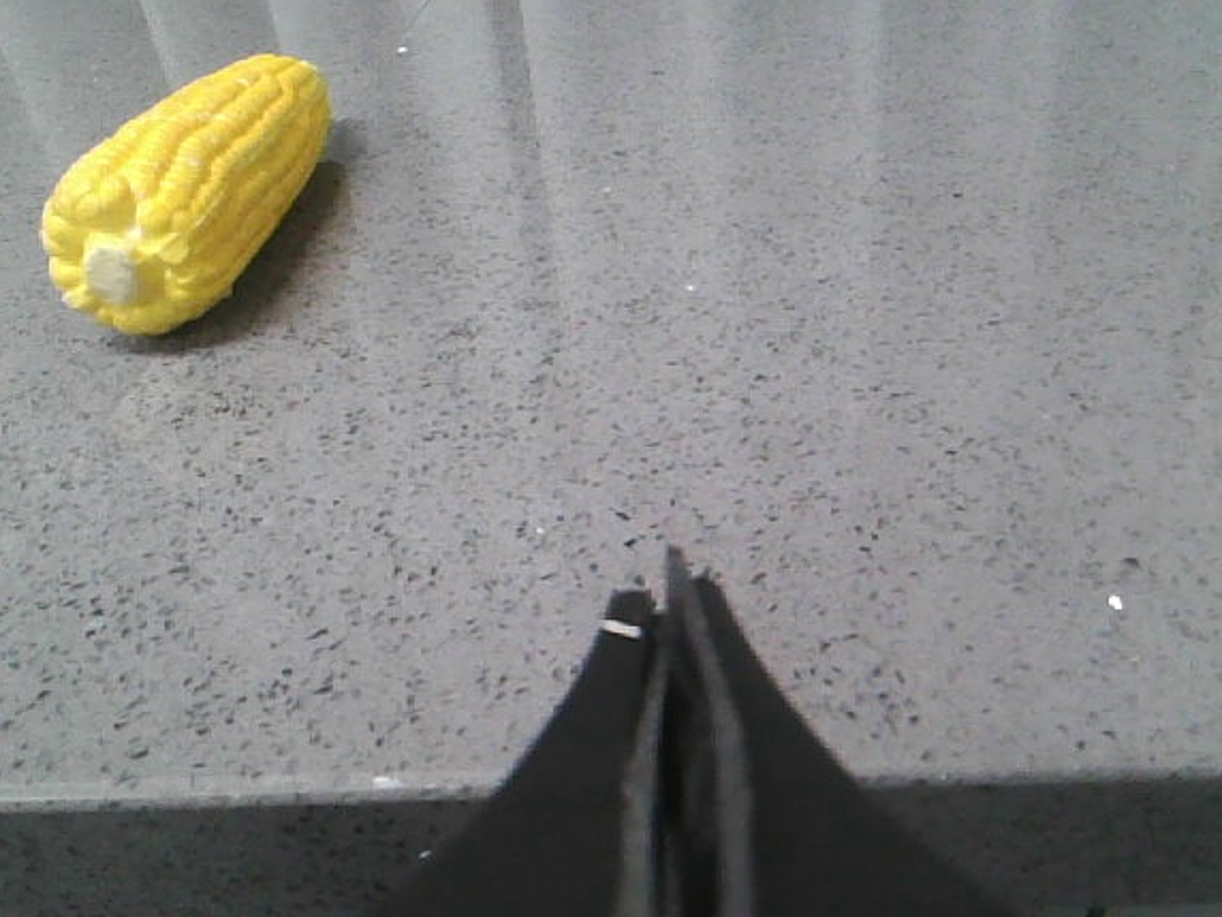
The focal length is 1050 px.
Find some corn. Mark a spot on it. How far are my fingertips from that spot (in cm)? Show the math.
Where the fingertips would meet: at (678, 668), depth ≈ 11.7 cm
Corn: at (152, 223), depth ≈ 27.4 cm
Forward = object depth - fingertip depth = 27.4 - 11.7 = 15.7 cm
Right of the fingertips ≈ -13.2 cm
Down from the fingertips ≈ -7.2 cm
Distance = sqrt(forward^2 + right^2 + down^2) = sqrt(15.7^2 + (-13.2)^2 + (-7.2)^2) = 21.7 cm
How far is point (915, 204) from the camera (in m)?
0.343
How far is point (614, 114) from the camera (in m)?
0.437
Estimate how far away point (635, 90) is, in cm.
45.9
